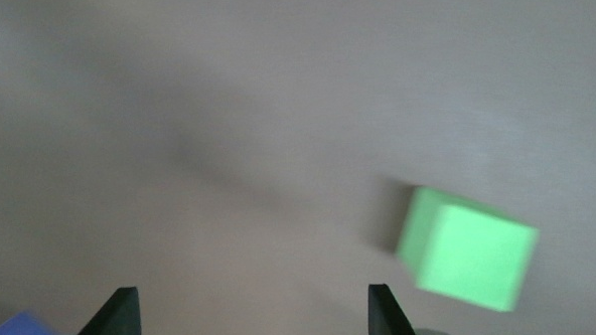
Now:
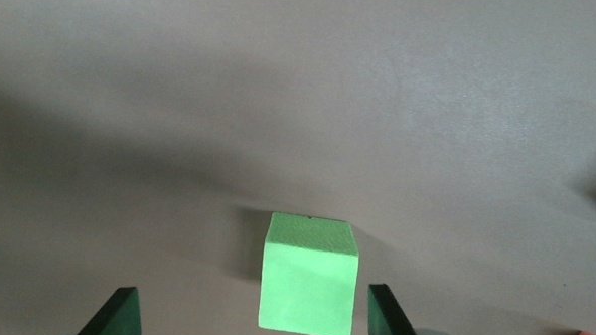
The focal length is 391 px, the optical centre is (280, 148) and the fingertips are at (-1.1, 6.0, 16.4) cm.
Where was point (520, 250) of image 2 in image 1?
out of view
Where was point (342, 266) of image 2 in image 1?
[514, 237]
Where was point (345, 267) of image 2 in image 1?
[516, 238]
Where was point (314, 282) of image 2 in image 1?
[483, 249]
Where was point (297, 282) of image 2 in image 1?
[469, 246]
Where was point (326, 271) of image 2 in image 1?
[495, 239]
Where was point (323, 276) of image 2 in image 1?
[492, 244]
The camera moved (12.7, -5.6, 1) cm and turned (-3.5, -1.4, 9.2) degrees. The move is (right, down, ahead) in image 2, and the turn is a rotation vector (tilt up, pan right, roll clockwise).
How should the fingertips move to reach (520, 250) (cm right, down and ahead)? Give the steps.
In image 1: out of view, so can't triangulate
Depth by eye ≈ 29.0 cm
Right of the camera ≈ 18.1 cm
Down from the camera ≈ 7.7 cm
Offset = (right, down, depth) - fingertips = (18.1, 7.7, 29.0) - (-1.1, 6.0, 16.4) = (19.2, 1.7, 12.6) cm
Between the fingers? no
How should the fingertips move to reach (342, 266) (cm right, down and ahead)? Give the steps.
In image 1: (514, 237)
Lens distortion: small
Without the rotation = (514, 237) rotated by (3.5, 1.4, -9.2) degrees = (534, 174)
Disparity in x = 534 - 342 = 192 px
Pixels from centre = 534 - 280 = 254 px
Depth = (focal length * move right - pixels from centre * move ahead) / disparity = (391 * 12.7 - 254 * 1) / 192 = (4965.7 - 254) / 192 = 4711.7 / 192 = 24.5 cm
Right of the camera = (x - centre x) * depth / focal length = (342 - 280) * 24.5 / 391 = 3.9 cm
Down from the camera = (y - centre y) * depth / focal length = (266 - 148) * 24.5 / 391 = 7.4 cm
Offset = (right, down, depth) - fingertips = (3.9, 7.4, 24.5) - (-1.1, 6.0, 16.4) = (5.0, 1.4, 8.1) cm
Between the fingers? no
